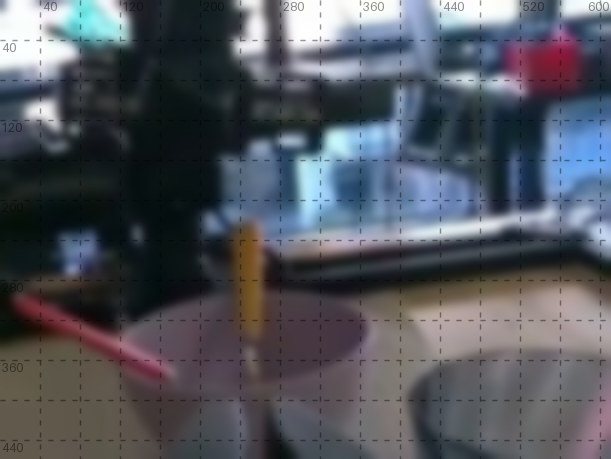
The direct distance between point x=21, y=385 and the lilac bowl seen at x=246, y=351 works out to 8.0 inches.
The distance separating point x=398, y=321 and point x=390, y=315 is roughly 0.6 inches.
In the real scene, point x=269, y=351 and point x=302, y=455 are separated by 17.2 inches, point to point.
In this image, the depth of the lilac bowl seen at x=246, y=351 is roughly 20.8 inches.
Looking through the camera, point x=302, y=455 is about 3.4 inches away.
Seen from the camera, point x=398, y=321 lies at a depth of 27.4 inches.
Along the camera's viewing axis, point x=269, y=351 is 20.5 inches out.
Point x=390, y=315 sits 28.0 inches from the camera.
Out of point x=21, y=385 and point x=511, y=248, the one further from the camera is point x=511, y=248.
